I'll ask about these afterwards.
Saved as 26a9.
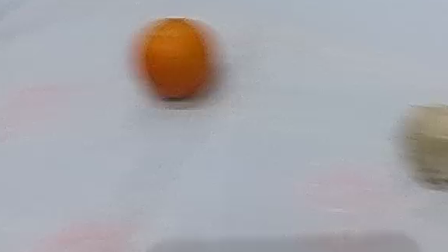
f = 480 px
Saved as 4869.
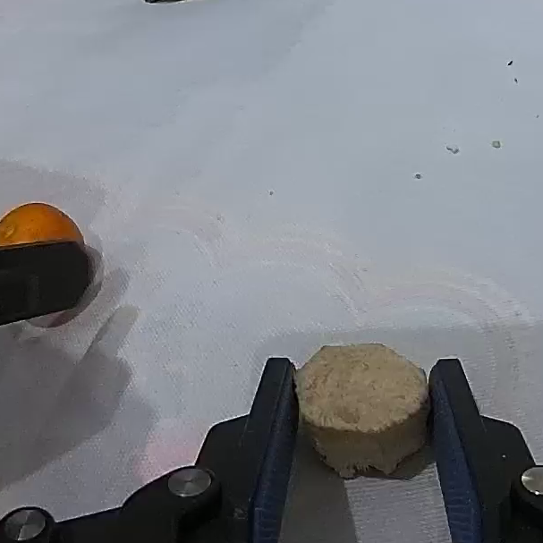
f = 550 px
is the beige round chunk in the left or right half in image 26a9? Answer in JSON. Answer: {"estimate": "right"}
